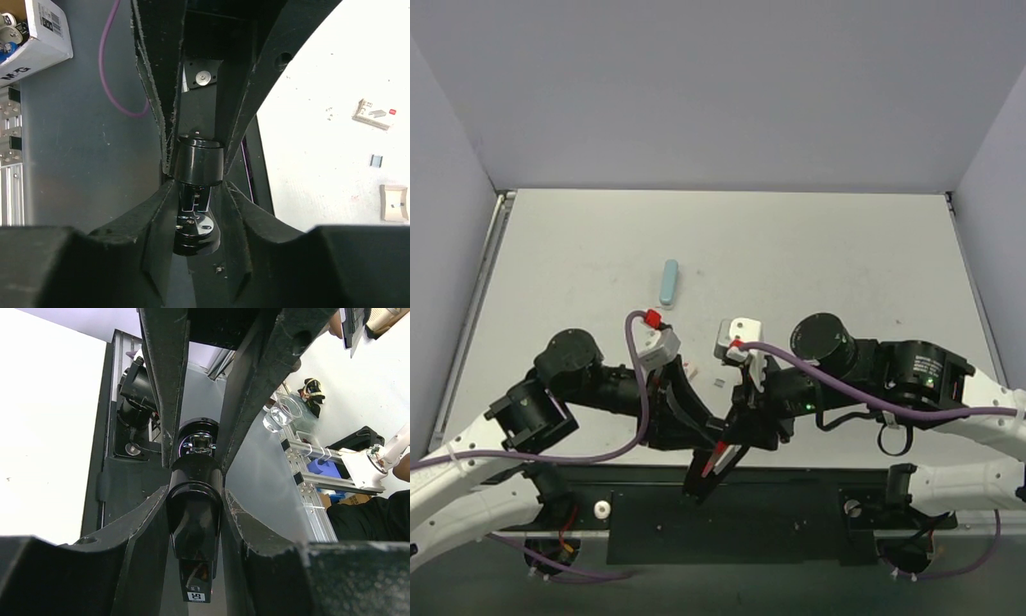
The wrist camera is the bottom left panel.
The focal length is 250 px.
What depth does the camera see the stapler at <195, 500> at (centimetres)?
11.9 centimetres
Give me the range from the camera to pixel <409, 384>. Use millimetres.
1994 millimetres
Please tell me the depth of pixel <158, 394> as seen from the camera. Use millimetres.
113 millimetres
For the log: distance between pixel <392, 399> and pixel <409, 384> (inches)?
5.6 inches
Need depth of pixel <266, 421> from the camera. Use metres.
0.795 metres
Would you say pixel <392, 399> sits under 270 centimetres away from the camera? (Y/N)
Y
